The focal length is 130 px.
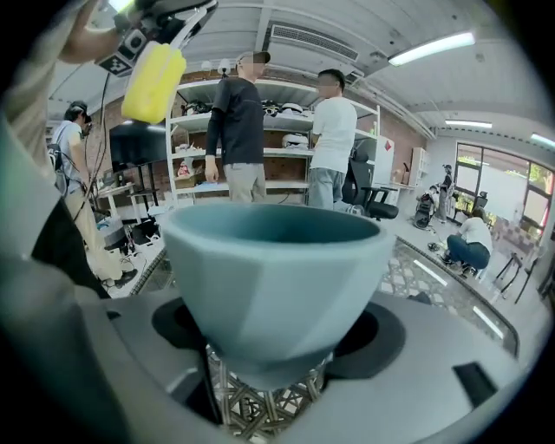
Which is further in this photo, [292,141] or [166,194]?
[166,194]

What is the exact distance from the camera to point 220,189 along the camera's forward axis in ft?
4.830

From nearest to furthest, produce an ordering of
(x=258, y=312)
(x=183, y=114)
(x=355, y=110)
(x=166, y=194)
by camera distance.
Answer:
(x=258, y=312), (x=355, y=110), (x=183, y=114), (x=166, y=194)

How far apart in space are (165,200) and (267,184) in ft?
6.102

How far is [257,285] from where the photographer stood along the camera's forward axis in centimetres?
7.4

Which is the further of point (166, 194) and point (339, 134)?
point (166, 194)

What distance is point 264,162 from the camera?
2.031 m

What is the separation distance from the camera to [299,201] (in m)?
2.366

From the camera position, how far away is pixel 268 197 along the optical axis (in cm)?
216.7

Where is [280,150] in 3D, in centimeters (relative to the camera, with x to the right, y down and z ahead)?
(3.7, -80.6, 143.7)

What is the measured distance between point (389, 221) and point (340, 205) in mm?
1932

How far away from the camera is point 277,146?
6.328ft

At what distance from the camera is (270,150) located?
141.0cm

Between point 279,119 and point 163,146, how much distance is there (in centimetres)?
169.3

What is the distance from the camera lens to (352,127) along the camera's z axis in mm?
823

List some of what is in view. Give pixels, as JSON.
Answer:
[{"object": "cup", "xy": [277, 276]}]

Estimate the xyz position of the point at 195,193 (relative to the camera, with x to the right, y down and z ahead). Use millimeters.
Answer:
(-1348, -409, 1926)

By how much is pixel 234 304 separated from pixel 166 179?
8.396ft
